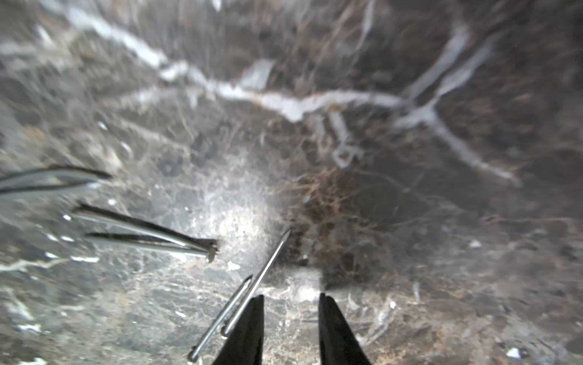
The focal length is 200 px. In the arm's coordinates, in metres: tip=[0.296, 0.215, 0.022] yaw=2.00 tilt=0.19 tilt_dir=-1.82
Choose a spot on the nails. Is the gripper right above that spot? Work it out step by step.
Nails: pixel (271, 255)
Spot straight below the gripper: (293, 286)
Gap right in the image ≈ -0.011 m
Gap up in the image ≈ 0.016 m
Image right, in the arm's axes = (cos(yaw), sin(yaw)) = (cos(2.00), sin(2.00)) = (-0.416, 0.909)
Image up, in the arm's axes = (-sin(yaw), cos(yaw)) = (-0.909, -0.416)
Move = gap right · image right + gap up · image up = -0.011 · (-0.416, 0.909) + 0.016 · (-0.909, -0.416) = (-0.010, -0.017) m
New position = tip + move = (0.296, 0.215) + (-0.010, -0.017) = (0.286, 0.198) m
Length of the move = √((-0.010)² + (-0.017)²) = 0.01972 m
Lined up (within 0.02 m)? 0.01972 < 0.02, so yes
